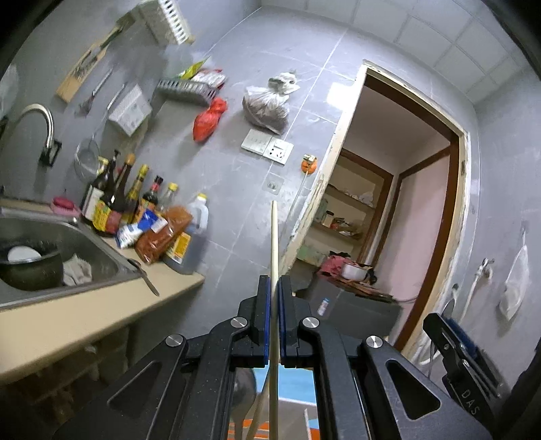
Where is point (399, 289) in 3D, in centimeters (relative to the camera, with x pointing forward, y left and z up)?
(120.7, -89.3, -42.5)

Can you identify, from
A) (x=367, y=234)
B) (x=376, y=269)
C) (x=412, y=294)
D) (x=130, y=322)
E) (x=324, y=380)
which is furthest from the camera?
(x=367, y=234)

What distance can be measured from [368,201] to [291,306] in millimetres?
2155

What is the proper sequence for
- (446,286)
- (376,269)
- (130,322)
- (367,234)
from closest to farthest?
1. (130,322)
2. (446,286)
3. (376,269)
4. (367,234)

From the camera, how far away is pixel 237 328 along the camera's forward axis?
0.240ft

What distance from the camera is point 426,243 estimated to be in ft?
3.621

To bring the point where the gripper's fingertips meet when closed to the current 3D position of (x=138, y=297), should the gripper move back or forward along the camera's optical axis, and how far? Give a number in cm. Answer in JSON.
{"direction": "forward", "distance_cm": 20.3}

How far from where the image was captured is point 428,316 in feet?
0.417

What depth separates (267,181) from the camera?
2.280ft

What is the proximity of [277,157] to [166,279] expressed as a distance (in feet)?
1.720

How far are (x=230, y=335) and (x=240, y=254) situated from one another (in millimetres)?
622

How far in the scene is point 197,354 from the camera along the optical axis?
6.1 centimetres

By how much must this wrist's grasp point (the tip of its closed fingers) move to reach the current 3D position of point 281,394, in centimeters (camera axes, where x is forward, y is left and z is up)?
(10.0, -1.4, -20.6)

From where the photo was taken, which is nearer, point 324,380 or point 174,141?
point 324,380

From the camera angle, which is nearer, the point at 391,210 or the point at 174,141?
the point at 174,141

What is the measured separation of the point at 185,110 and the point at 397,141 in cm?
194.7

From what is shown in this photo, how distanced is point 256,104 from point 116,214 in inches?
22.68

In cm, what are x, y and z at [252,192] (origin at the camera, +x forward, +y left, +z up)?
(69.3, 6.4, 12.3)

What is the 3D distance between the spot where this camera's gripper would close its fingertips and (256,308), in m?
0.046

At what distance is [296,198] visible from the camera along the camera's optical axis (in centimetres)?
69.6

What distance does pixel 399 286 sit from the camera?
47.96 inches

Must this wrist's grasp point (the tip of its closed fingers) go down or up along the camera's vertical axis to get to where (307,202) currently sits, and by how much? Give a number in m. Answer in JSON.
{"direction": "up", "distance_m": 0.122}

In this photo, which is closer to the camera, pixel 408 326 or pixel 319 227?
pixel 408 326

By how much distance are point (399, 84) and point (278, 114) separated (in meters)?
0.762

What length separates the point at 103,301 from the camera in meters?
0.248

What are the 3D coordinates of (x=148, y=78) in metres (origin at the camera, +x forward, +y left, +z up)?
(0.549, 0.484, 0.590)

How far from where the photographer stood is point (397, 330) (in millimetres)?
1007
